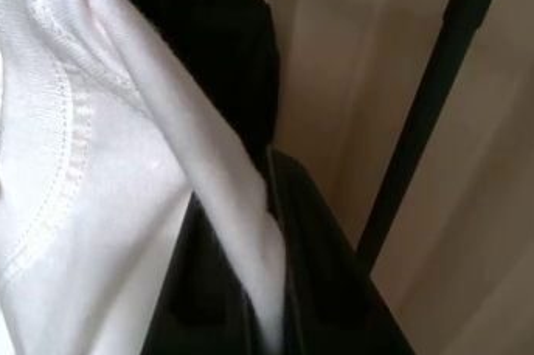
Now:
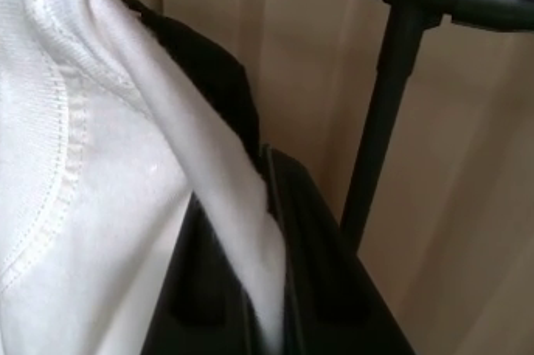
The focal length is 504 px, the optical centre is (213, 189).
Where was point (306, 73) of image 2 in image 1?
[338, 33]
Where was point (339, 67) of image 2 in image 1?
[373, 28]
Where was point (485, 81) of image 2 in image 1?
[527, 49]
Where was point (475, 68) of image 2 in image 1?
[519, 35]
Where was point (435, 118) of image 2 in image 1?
[469, 87]
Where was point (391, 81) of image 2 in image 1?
[459, 33]
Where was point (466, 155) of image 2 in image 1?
[498, 127]
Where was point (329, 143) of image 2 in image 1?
[356, 108]
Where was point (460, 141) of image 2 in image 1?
[493, 112]
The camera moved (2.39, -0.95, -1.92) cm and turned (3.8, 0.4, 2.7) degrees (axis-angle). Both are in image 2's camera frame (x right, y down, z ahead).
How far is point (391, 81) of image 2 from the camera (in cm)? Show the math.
In image 1: (459, 33)
Lens distortion: small
Corrected for the turn = (459, 33) rotated by (-3.8, -0.4, -2.7) degrees = (443, 58)
Shift in x = 443 - 391 = 52 px
Pixels from centre = 443 - 213 = 230 px
Depth = (focal length * move right - pixels from centre * move ahead) / shift = (504 * 2.39 - 230 * (-1.92)) / 52 = (1204.56 - (-441.6)) / 52 = 1646.16 / 52 = 31.7 cm
